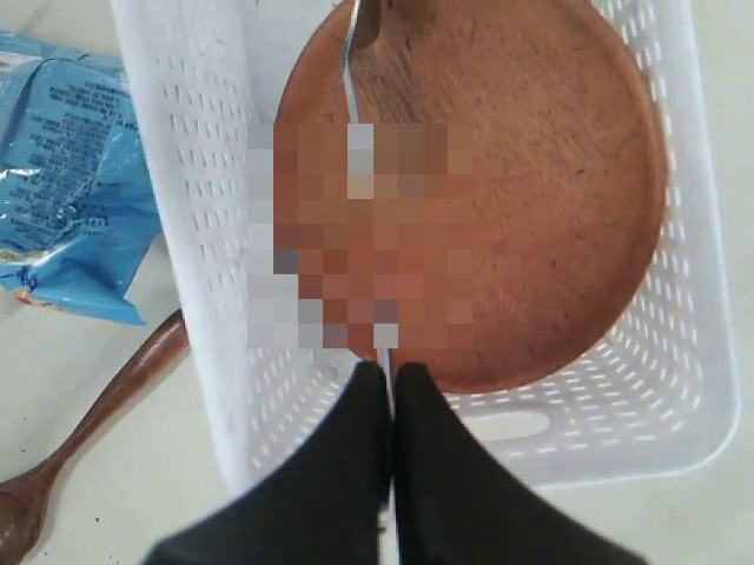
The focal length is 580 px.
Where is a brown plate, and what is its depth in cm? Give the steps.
Location: (530, 177)
Edges: (273, 197), (665, 197)
Span in pixels = 665 − 273 = 392 px
Actual span ≈ 14.3 cm
Distance = focal length × actual span / span in pixels = 580 × 14.3 / 392 = 21.2 cm
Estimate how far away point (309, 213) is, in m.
0.234
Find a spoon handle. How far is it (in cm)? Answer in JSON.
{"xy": [107, 399], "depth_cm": 27.0}
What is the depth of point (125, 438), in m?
0.281
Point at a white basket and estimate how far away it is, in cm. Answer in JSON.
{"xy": [190, 177], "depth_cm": 18.2}
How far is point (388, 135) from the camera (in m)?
0.220
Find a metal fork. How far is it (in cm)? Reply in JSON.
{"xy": [351, 104], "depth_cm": 22.4}
